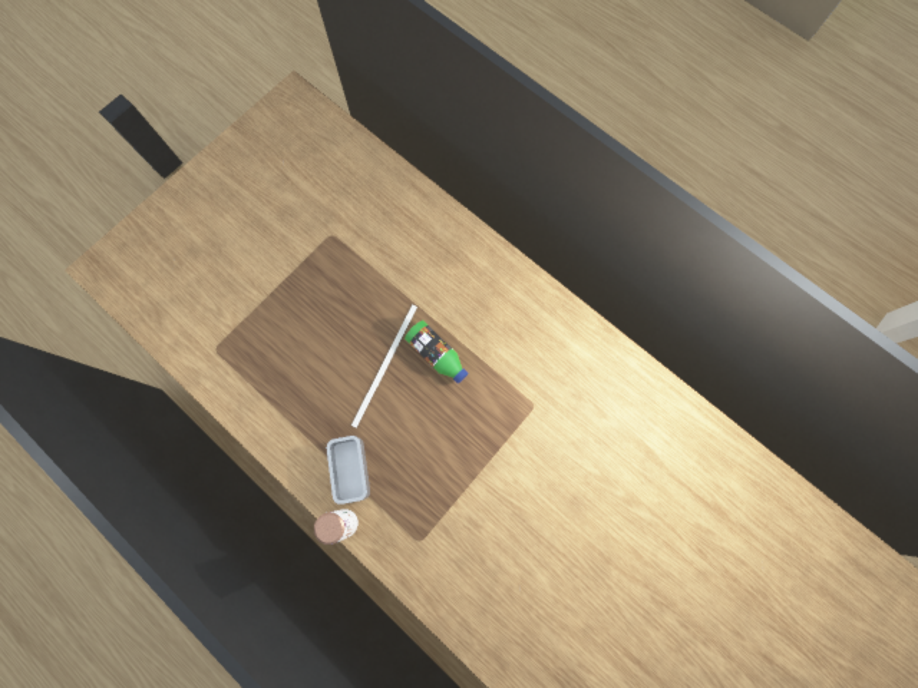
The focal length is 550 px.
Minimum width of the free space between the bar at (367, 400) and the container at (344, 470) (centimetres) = 2.0
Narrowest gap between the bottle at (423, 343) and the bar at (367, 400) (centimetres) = 1.6
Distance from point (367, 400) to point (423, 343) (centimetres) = 16.6
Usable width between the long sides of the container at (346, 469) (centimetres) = 5.2
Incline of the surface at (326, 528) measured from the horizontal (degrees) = 0
